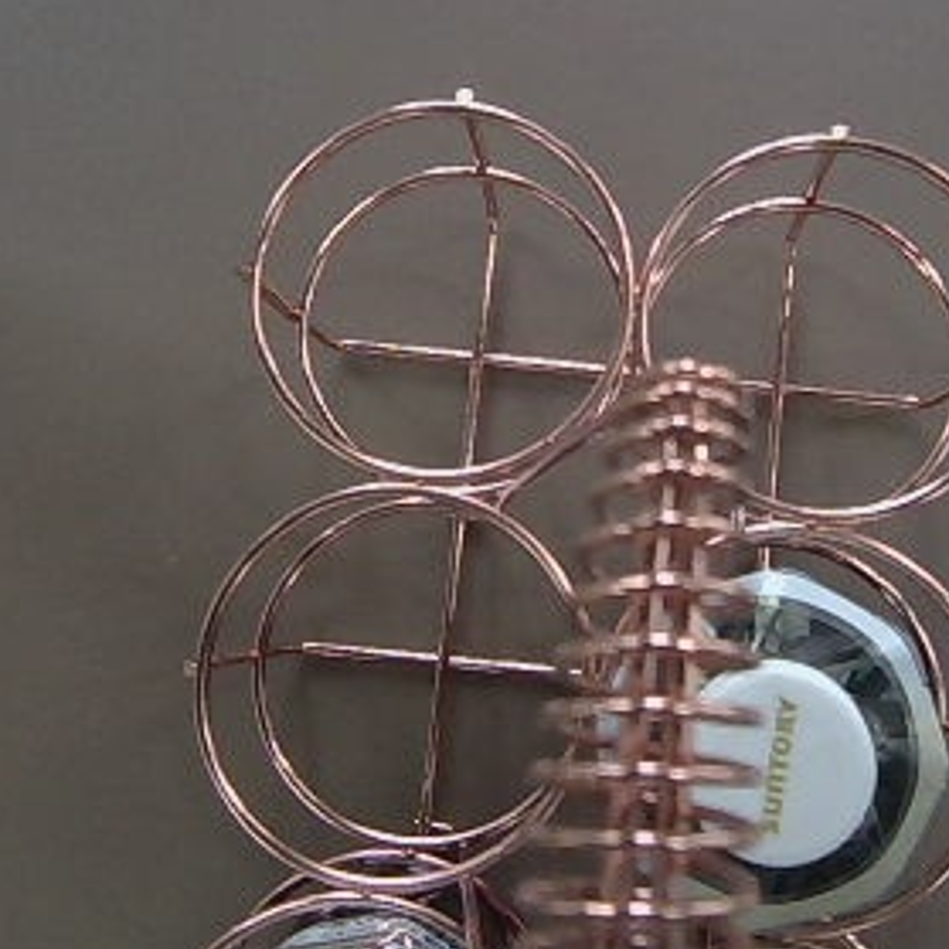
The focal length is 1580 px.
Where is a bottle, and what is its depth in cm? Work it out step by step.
Position in the image: (848, 726)
Endpoints: (813, 920), (833, 594)
Apparent span = √((833 - 813)² + (920 - 594)²) = 327 px
Real span ≈ 6.5 cm
Distance = focal length × real span / apparent span = 1580 × 6.5 / 327 = 31.4 cm
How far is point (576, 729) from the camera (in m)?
0.293
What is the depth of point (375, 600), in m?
0.455
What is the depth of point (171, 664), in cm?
45.4
